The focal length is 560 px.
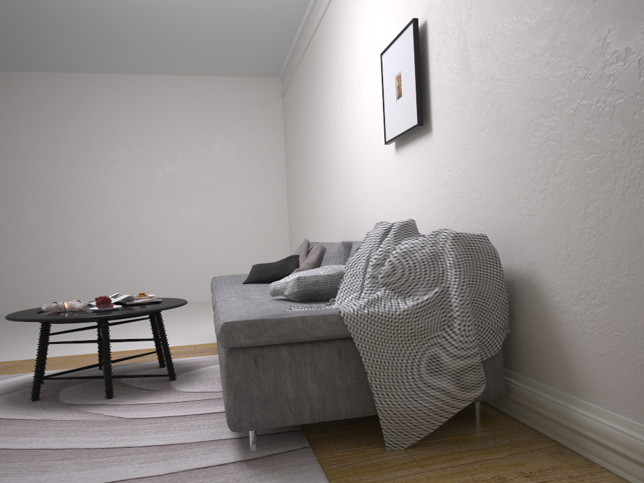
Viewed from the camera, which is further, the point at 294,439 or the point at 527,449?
the point at 294,439

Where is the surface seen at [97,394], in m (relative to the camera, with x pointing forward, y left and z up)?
(2.92, 1.29, -0.80)

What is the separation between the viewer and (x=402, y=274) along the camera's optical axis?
2145 millimetres

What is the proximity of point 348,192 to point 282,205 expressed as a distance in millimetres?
3595

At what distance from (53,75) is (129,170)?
1.58 metres

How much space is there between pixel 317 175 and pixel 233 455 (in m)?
4.25

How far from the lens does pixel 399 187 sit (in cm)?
350

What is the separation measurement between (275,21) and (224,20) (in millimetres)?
543

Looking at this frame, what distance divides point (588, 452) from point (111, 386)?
2219 millimetres

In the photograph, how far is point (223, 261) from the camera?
315 inches

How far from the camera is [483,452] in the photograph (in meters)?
1.92

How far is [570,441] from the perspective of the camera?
190 centimetres

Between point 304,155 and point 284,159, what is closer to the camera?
point 304,155

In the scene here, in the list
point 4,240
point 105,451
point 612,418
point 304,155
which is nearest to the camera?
point 612,418

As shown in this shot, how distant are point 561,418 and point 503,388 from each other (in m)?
0.28

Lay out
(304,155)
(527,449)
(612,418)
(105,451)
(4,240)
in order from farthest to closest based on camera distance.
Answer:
(4,240) → (304,155) → (105,451) → (527,449) → (612,418)

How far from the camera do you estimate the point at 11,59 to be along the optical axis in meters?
6.92

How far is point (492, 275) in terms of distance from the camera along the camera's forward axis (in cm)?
215

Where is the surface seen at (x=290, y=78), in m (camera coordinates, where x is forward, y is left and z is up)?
(7.31, 0.71, 2.14)

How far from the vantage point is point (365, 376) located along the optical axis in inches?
80.4

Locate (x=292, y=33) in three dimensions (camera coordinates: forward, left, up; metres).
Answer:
(6.50, 0.61, 2.44)

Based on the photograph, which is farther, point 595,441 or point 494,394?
point 494,394

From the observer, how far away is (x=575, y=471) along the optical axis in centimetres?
174
